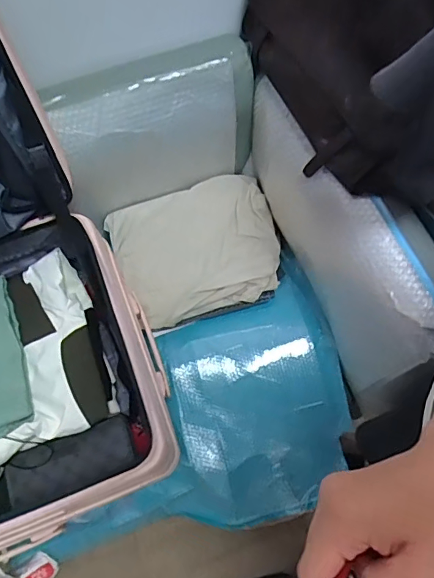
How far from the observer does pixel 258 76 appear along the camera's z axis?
0.731 metres

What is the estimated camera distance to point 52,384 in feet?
2.392

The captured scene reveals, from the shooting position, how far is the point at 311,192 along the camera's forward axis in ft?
2.301

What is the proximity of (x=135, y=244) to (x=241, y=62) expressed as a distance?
1.191 feet

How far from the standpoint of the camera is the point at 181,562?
1.085 meters

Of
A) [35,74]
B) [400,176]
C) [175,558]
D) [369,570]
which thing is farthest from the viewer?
[175,558]

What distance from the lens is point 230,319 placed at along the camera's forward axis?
33.78 inches

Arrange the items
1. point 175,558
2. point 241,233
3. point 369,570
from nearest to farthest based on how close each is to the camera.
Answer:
point 369,570 < point 241,233 < point 175,558

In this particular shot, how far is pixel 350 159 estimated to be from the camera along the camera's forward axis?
2.051 feet

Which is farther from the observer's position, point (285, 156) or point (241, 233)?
point (241, 233)

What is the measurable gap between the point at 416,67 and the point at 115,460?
65.4 centimetres

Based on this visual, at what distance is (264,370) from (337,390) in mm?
135

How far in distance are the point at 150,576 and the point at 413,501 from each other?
99.7 centimetres

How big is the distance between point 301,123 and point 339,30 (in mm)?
129

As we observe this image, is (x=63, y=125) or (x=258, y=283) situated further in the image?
(x=258, y=283)

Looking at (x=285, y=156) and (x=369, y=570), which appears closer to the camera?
(x=369, y=570)

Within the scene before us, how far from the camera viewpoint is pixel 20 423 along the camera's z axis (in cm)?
68.0

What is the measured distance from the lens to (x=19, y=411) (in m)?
0.689

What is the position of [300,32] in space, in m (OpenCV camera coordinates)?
(0.116, -0.356, 0.632)

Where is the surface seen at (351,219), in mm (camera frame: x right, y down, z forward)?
(187, -96, 633)

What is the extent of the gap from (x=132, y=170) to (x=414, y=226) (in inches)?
18.27

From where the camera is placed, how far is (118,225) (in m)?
0.879

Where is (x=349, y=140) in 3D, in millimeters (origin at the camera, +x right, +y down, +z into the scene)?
(180, -202, 619)
